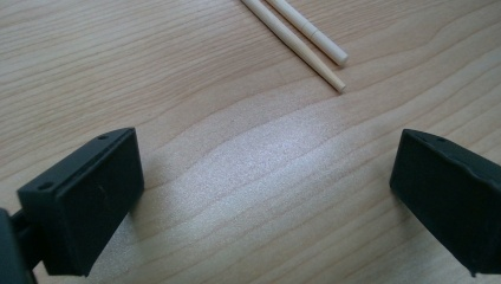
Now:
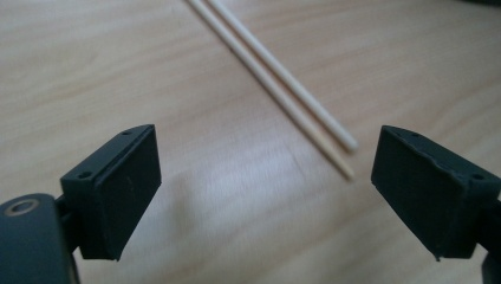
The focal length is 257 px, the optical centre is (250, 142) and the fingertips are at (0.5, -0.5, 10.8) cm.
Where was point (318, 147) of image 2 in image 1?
[306, 62]
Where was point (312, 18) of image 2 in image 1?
out of view
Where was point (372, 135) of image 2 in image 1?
[364, 50]
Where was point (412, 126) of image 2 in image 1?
[407, 41]
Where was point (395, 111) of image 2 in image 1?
[388, 28]
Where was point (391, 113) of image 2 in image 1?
[384, 29]
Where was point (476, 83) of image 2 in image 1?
[477, 1]
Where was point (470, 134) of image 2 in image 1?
[471, 50]
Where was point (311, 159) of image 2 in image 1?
[298, 74]
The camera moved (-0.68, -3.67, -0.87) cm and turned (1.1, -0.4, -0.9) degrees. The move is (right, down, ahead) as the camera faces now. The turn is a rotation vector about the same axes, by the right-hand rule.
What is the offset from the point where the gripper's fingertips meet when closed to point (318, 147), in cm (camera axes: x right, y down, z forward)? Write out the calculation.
Match in image 1: (306, 62)
Lens distortion: small
Corrected for the turn = (306, 62) rotated by (-1.1, 0.4, 0.9) degrees = (309, 68)
Shift in y = 68 − 147 = -79 px
Pixels from centre = 68 − 142 = -74 px
Depth = (focal length × move down − pixels from centre × move ahead) / shift = (257 × (-3.67) − (-74) × (-0.87)) / (-79) = (-943.19 − 64.38) / (-79) = -1007.57 / (-79) = 12.8 cm
Right of the camera = (x − centre x) × depth / focal length = (318 − 250) × 12.8 / 257 = 3.4 cm
Down from the camera = (y − centre y) × depth / focal length = (147 − 142) × 12.8 / 257 = 0.2 cm
From the fingertips = (right, down, depth) − fingertips = (3.4, 0.2, 12.8) − (0.5, -0.5, 10.8) = (2.9, 0.7, 2.0) cm
If I closed now, would that point be between the fingertips? no
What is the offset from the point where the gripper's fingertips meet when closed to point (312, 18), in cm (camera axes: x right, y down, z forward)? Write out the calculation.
Match in image 1: out of view, so can't triangulate
Depth by eye ≈ 16.2 cm
Right of the camera = (x − centre x) × depth / focal length = (312 − 250) × 16.2 / 257 = 3.9 cm
Down from the camera = (y − centre y) × depth / focal length = (18 − 142) × 16.2 / 257 = -7.8 cm
From the fingertips = (right, down, depth) − fingertips = (3.9, -7.8, 16.2) − (0.5, -0.5, 10.8) = (3.4, -7.3, 5.4) cm
If I closed now, would that point be between the fingertips? no
